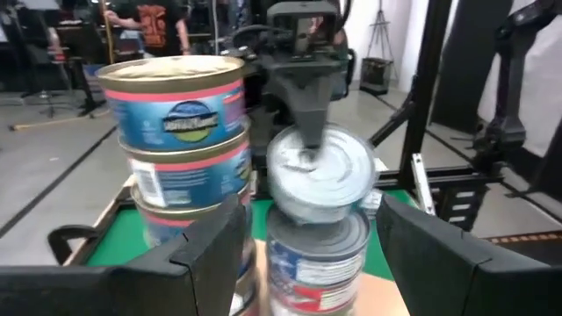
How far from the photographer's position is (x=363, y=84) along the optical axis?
4462 mm

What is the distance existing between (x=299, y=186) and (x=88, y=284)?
151 millimetres

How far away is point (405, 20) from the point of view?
4149 mm

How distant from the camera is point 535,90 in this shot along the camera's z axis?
2.066 m

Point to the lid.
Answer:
[306, 158]

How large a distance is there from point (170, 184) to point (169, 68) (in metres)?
0.072

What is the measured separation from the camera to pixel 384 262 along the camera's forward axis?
1.773ft

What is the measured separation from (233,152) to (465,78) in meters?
3.376

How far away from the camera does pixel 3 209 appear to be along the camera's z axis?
205.4 cm

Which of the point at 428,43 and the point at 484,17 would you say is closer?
the point at 428,43

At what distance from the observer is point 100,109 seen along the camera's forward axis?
4106 mm

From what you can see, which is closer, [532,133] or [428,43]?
[428,43]

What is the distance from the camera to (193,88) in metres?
0.148

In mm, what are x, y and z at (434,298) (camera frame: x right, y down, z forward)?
(38, 35, 71)

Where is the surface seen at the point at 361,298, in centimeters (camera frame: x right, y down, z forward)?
(8.5, 15.1, 31.0)

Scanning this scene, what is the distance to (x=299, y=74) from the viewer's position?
0.817 ft

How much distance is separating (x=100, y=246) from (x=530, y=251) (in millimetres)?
2109

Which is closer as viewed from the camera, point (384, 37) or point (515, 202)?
point (515, 202)
